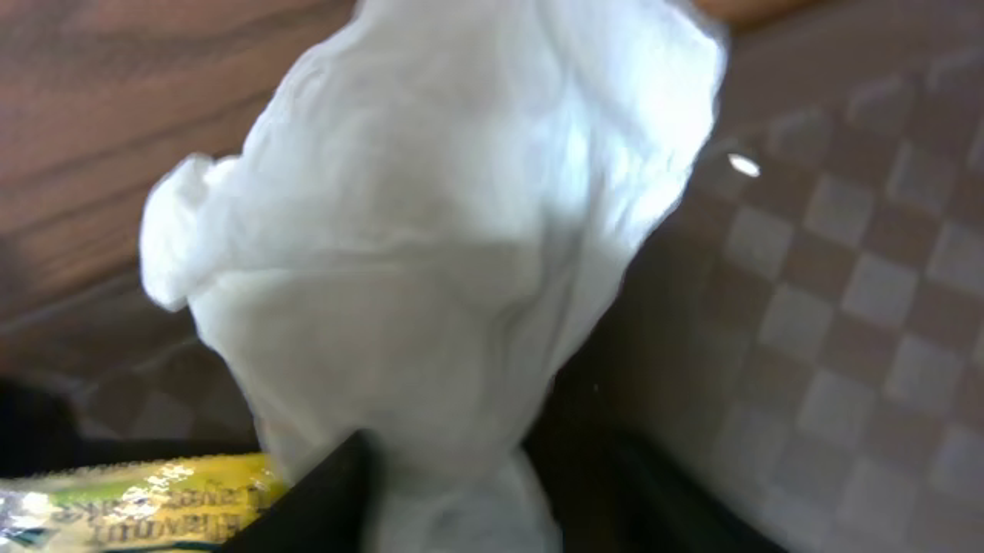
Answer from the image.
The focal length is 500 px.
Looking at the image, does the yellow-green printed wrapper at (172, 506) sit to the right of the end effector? No.
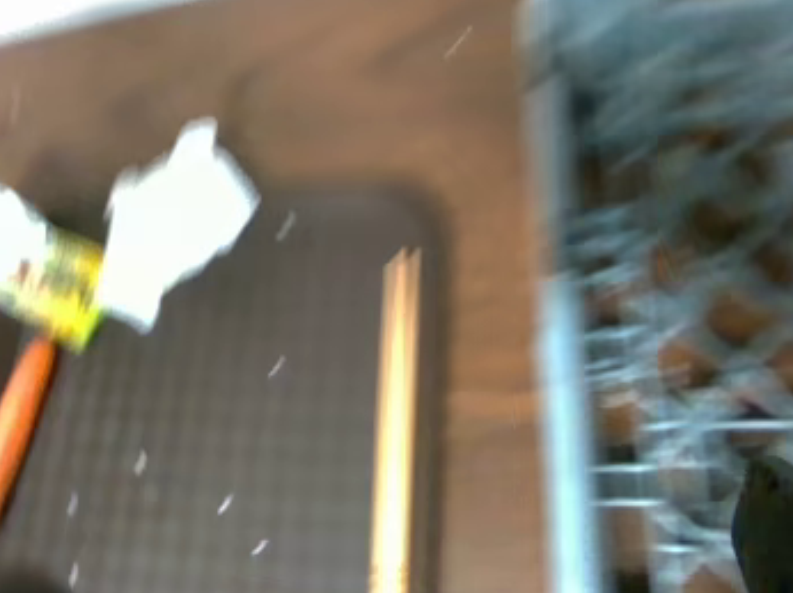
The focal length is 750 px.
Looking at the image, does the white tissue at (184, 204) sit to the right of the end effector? No.
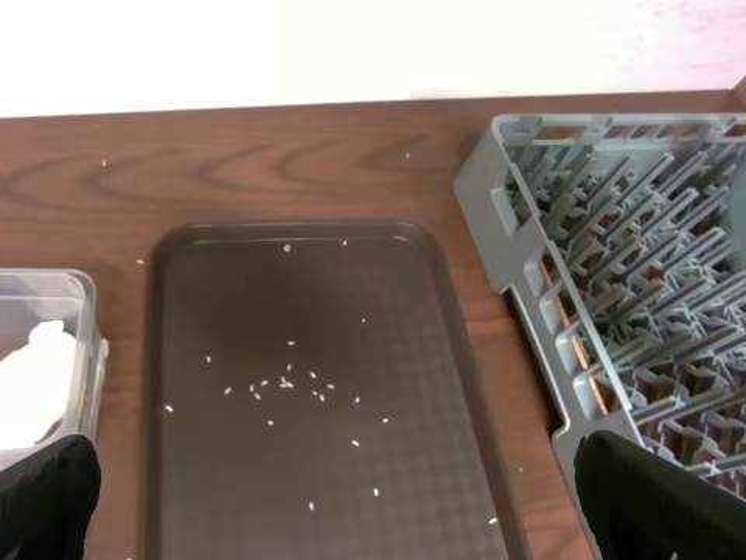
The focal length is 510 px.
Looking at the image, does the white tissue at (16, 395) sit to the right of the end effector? No.
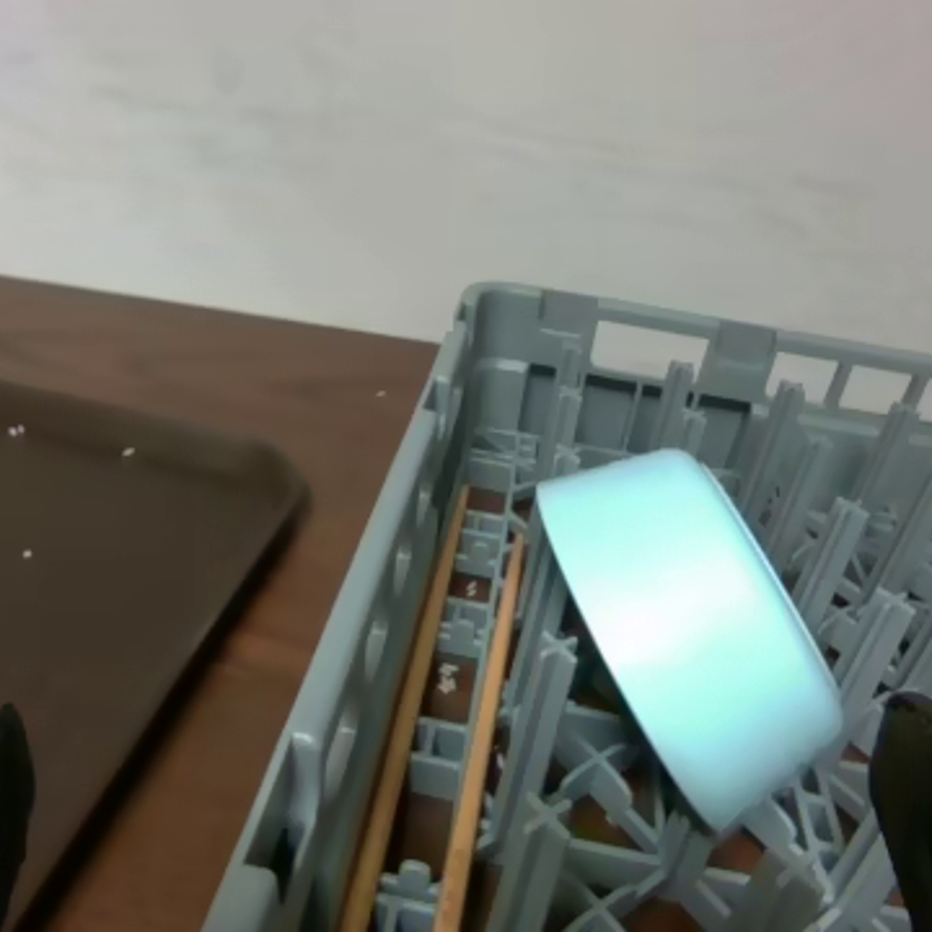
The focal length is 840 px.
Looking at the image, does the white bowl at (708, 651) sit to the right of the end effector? Yes.
